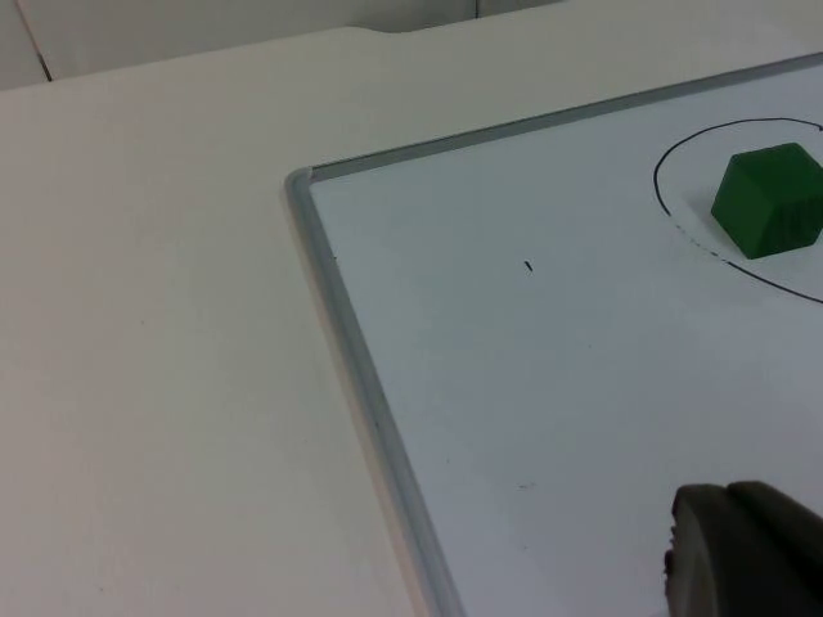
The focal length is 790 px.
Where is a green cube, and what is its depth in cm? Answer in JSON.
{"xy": [767, 206], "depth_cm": 48.9}
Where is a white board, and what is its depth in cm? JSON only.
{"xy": [579, 360], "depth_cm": 46.9}
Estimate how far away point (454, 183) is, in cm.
57.9
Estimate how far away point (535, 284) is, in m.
0.510
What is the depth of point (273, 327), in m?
0.495
